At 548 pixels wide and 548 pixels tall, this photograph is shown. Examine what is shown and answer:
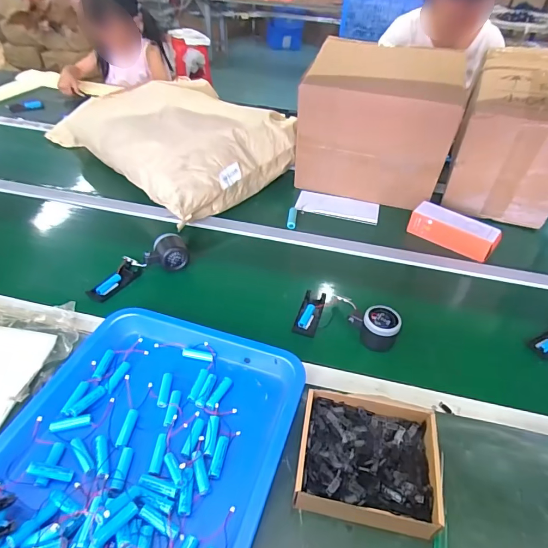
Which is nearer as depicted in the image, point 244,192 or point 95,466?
point 95,466

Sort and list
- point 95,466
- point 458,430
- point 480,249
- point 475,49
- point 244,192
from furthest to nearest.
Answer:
point 475,49 > point 244,192 > point 480,249 > point 458,430 > point 95,466

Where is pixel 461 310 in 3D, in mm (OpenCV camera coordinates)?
(514, 101, 1083)

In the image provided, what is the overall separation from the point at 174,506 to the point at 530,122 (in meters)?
0.903

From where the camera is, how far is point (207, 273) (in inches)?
31.45

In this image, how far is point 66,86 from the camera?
51.84 inches

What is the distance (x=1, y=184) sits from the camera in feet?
3.132

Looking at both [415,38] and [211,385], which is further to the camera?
[415,38]

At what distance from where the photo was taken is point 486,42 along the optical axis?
1256 millimetres

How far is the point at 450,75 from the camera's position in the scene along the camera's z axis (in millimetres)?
870

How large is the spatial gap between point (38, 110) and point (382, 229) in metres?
1.139

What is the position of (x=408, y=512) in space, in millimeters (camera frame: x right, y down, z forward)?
(149, 266, 440)

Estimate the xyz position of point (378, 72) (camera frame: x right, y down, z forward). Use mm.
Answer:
(231, -448, 877)

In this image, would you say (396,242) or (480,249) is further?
(396,242)

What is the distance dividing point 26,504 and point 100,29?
1.372 metres

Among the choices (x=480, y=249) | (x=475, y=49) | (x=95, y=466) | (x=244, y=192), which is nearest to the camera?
(x=95, y=466)

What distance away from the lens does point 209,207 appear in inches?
34.50

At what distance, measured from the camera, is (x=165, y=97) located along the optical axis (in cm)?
93.9

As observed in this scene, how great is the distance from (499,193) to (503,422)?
22.35 inches

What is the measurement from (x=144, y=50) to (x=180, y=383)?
4.125ft

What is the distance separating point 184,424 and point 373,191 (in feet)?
2.312

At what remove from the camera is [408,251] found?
953mm

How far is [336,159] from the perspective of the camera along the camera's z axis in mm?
936
